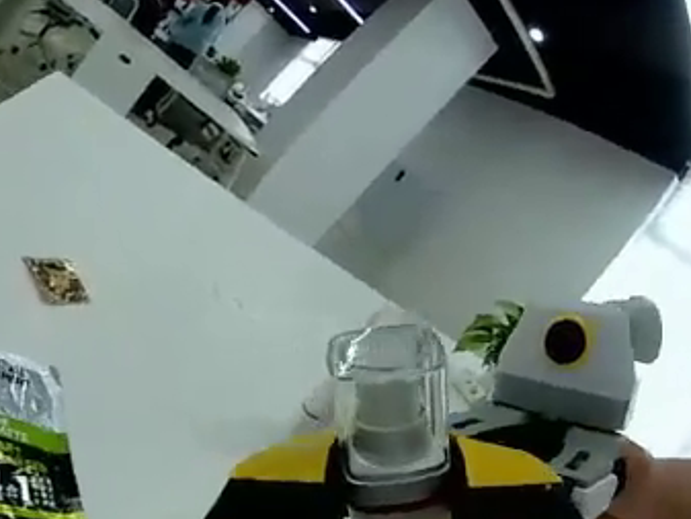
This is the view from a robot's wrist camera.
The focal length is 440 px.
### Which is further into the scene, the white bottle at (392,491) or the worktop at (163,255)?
the worktop

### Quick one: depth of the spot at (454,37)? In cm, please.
273 cm

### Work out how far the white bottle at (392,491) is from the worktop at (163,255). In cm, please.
58 cm

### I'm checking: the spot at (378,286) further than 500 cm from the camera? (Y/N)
N

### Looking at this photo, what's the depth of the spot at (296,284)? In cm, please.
96 cm

